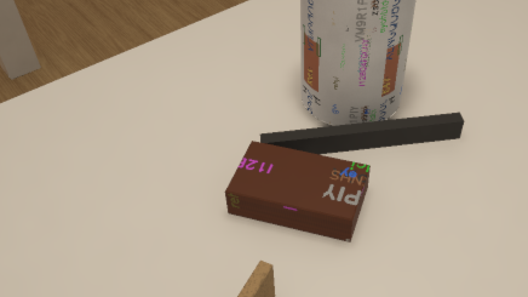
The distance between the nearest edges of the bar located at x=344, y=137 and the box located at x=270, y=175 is 0.4 cm.
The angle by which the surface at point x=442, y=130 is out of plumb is 1 degree.
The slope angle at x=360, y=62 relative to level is 90 degrees.
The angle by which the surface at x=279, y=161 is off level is 0 degrees.
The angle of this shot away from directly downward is 47 degrees.
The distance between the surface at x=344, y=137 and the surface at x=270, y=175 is 6.5 cm.
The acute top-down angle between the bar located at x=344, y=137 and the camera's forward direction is 87 degrees.
